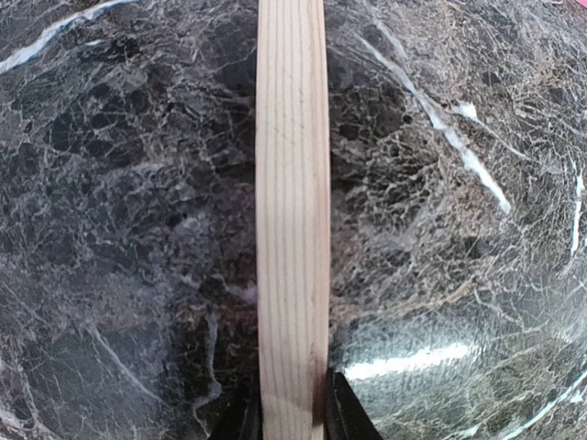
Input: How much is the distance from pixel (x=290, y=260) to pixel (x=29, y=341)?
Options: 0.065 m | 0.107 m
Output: 0.107 m
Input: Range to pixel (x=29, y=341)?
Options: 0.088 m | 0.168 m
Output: 0.088 m
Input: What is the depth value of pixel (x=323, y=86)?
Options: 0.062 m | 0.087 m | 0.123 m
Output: 0.087 m
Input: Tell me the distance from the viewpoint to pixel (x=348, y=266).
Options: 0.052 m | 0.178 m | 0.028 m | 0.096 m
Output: 0.096 m
